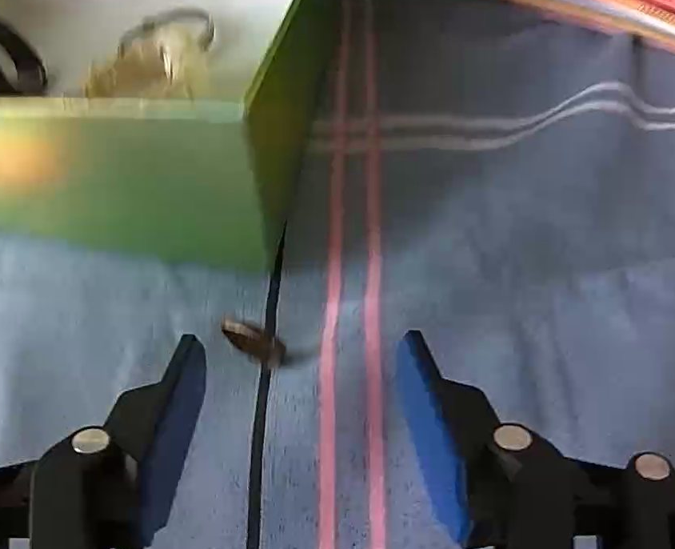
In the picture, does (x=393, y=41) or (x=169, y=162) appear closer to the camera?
(x=169, y=162)

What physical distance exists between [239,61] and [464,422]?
0.222 m

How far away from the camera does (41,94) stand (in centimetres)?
22.9

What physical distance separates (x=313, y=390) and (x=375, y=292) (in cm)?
3.9

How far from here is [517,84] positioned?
22.3 centimetres

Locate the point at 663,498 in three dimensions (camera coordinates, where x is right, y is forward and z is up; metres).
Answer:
(0.054, 0.062, -0.038)

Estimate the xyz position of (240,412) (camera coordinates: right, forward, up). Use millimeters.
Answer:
(-29, 145, -43)

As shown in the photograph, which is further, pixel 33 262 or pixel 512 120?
pixel 512 120

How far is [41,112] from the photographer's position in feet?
0.376

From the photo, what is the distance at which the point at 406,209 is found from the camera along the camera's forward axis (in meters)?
0.185

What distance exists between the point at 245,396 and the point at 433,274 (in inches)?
2.91

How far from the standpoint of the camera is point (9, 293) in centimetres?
16.4

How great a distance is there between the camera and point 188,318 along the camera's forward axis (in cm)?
16.2

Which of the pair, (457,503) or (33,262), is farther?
(33,262)

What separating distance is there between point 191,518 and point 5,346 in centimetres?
9.4

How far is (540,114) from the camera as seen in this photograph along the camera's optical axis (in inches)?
8.27

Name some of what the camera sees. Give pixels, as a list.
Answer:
- large thin hoop (209, 25)
- thin dark cord (254, 501)

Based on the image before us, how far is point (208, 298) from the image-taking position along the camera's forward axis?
16.6 cm
